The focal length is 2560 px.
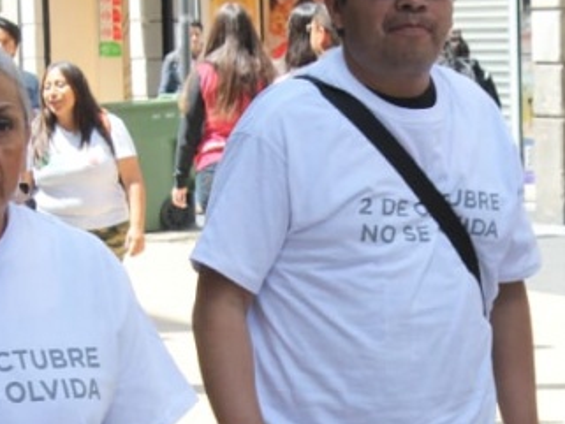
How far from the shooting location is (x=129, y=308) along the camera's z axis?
12.0 ft

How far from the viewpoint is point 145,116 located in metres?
22.3

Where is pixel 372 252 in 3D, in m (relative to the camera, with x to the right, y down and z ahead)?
(0.15, 0.07, 4.21)

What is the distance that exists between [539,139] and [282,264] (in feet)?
58.5

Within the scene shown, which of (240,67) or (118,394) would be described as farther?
(240,67)

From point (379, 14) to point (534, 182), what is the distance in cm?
1887

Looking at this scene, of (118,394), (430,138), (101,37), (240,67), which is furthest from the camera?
(101,37)

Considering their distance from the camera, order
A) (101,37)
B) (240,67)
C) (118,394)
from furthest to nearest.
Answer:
(101,37)
(240,67)
(118,394)

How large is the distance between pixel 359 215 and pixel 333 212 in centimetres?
4

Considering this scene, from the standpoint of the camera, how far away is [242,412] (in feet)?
13.6

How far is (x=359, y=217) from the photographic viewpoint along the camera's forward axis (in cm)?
421

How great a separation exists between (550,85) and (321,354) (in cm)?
1784

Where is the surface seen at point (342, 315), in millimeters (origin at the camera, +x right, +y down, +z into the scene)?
(98, 170, 4198)

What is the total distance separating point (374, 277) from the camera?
420 centimetres

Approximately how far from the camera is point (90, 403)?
3.51 meters

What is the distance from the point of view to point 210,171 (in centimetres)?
1386

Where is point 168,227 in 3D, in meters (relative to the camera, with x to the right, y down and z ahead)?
(-1.00, 0.14, 22.58)

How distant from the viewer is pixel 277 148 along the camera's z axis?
13.9 feet

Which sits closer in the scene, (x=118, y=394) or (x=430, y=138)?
(x=118, y=394)

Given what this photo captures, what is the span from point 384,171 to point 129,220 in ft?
20.7

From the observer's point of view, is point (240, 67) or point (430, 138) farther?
point (240, 67)

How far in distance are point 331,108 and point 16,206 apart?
79 centimetres

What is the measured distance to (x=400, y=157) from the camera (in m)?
4.25
